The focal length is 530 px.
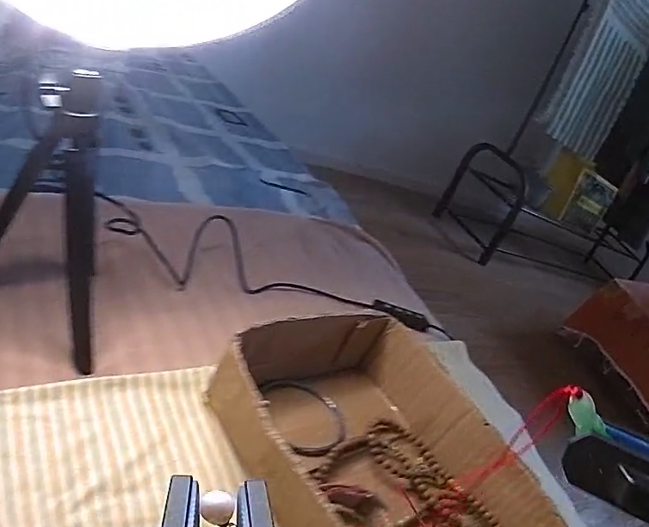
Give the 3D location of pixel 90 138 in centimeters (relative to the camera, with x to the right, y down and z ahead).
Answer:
(-14.2, -8.4, 30.7)

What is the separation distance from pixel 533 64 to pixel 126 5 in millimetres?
2355

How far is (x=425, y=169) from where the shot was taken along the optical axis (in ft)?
7.574

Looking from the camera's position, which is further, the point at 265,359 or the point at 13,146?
the point at 13,146

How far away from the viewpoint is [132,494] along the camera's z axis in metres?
0.269

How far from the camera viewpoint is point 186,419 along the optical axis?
336 millimetres

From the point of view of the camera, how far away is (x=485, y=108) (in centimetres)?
223.9

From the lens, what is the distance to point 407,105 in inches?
81.21

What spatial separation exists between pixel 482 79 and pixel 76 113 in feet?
7.072

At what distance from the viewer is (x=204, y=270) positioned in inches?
19.74

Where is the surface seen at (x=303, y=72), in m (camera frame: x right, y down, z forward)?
(-0.049, -0.674, 1.792)

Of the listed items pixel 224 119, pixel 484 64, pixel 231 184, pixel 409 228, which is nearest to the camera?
pixel 231 184

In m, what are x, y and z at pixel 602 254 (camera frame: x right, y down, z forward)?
(1.812, -0.137, 3.121)

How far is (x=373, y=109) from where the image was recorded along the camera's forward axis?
2.010 metres

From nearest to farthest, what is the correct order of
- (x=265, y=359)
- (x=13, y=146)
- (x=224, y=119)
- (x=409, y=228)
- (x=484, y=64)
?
(x=265, y=359) < (x=13, y=146) < (x=224, y=119) < (x=409, y=228) < (x=484, y=64)

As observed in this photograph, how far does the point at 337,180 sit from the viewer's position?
2018 mm

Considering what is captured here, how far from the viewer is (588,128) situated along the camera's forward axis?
1.975 meters

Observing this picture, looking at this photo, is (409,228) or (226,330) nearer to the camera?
(226,330)

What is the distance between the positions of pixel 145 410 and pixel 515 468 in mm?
272

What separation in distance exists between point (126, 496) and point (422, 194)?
2.189 metres

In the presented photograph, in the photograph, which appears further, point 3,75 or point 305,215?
point 3,75

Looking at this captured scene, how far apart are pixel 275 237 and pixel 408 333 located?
0.239 metres

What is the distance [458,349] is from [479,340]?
903 millimetres
